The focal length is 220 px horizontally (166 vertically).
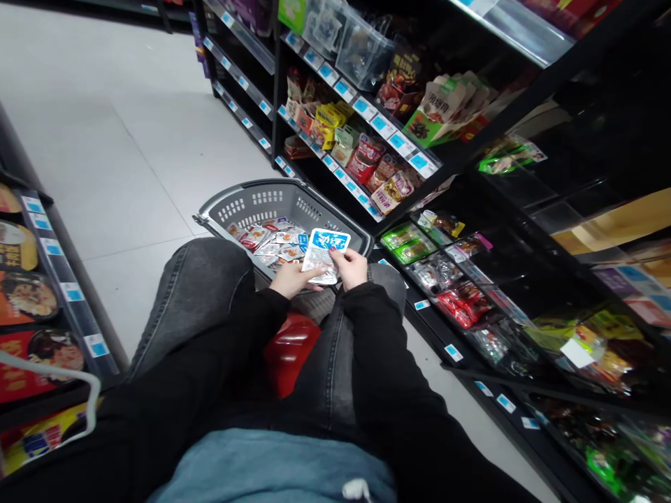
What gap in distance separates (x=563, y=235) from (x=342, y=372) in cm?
57.4

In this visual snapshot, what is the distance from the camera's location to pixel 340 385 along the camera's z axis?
1.094 ft

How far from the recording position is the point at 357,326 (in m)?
0.357

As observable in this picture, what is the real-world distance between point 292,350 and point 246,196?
24.35 inches

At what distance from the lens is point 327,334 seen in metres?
0.403

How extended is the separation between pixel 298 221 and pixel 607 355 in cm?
110.1

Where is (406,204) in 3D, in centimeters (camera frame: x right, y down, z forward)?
(21.2, -18.5, 65.2)

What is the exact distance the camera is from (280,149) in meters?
1.104

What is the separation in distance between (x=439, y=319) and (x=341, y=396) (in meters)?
0.785

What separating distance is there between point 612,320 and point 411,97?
917 millimetres

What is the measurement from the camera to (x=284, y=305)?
356mm

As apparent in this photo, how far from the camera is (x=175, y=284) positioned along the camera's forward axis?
1.146 feet

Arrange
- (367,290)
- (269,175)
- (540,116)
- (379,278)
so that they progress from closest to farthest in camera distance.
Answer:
(367,290) < (379,278) < (540,116) < (269,175)

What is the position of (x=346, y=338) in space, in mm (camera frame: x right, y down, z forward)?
(20, 191, 374)

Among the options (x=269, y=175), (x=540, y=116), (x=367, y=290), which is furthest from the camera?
(x=269, y=175)

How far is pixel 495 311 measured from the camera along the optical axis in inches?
35.31

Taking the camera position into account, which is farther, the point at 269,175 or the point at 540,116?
the point at 269,175

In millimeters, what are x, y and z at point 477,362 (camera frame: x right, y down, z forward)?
(594, 612, 900)

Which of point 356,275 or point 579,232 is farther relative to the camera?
point 579,232

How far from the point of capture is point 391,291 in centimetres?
41.0

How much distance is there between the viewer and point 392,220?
0.752 m

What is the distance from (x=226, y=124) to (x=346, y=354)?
1.599 m
